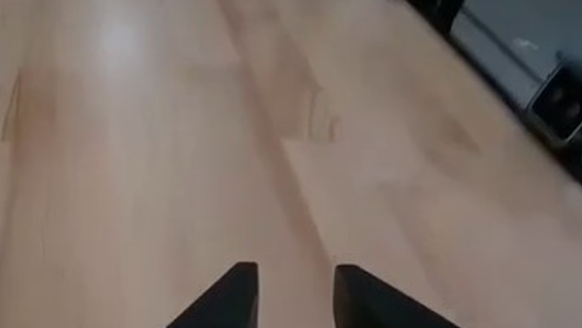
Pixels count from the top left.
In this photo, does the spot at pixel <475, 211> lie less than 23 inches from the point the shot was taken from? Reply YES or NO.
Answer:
YES
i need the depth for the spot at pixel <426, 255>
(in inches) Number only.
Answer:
10.7
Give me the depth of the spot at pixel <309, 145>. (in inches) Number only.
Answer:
12.5
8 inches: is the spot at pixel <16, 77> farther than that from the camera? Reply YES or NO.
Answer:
YES
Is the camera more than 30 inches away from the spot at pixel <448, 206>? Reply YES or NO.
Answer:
NO
